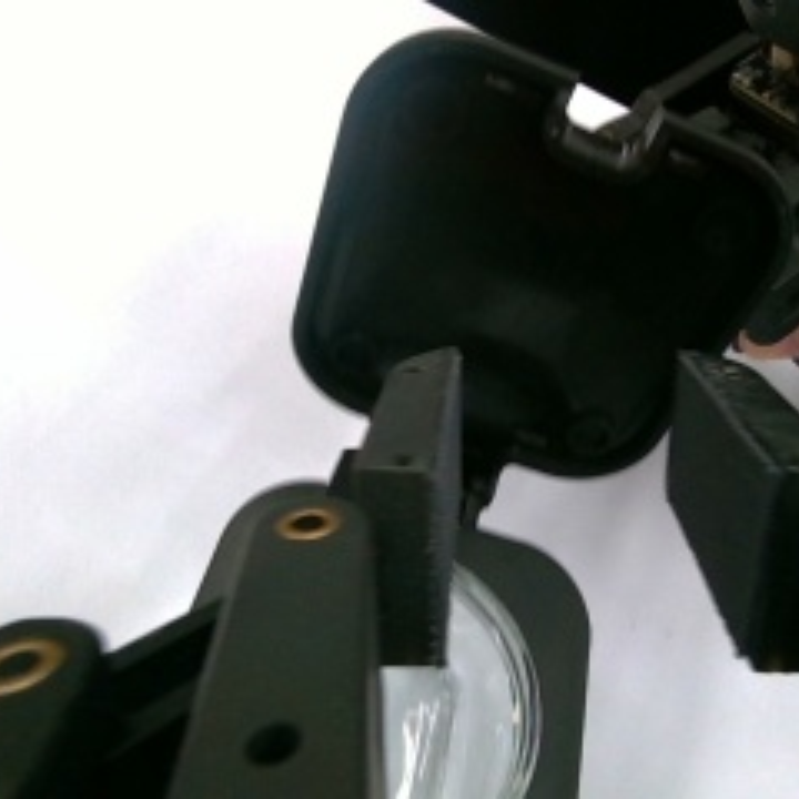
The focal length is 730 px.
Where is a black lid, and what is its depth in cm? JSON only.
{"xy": [534, 241], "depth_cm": 11.7}
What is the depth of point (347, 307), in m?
0.127
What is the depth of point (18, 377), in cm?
21.7
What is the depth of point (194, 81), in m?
0.314
